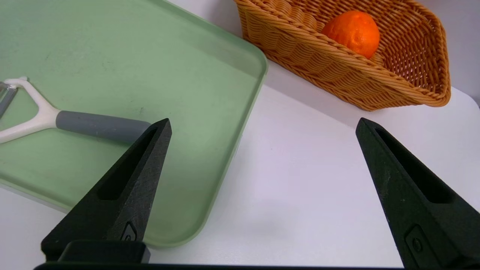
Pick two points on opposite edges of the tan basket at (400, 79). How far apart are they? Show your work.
Physical size ≈ 23.5 cm
Edges: (266, 55), (447, 55)
Size in pixels = 447 − 266 = 181 px
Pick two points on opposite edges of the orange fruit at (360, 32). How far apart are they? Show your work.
Physical size ≈ 6.4 cm
Edges: (334, 18), (379, 43)
Size in pixels = √((379 − 334)² + (43 − 18)²) = 51 px
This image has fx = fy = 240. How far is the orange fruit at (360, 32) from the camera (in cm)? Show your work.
Distance from the camera = focal length × physical size / size in pixels = 240 × 6.4 / 51 = 30.1 cm
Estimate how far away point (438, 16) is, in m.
0.375
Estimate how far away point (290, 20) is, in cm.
25.6
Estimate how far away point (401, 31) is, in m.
0.379
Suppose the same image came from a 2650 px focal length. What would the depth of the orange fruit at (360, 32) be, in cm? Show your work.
Distance from the camera = focal length × physical size / size in pixels = 2650 × 6.4 / 51 = 332.5 cm
